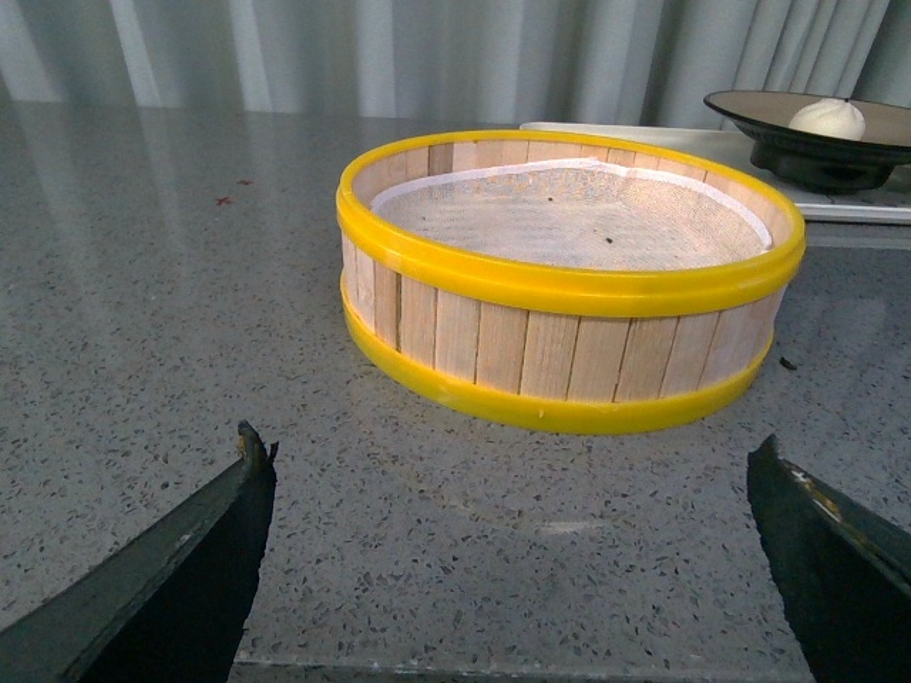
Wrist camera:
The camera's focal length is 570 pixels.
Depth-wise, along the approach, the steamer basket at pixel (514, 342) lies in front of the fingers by ten centimetres.
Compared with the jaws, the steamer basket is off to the right.
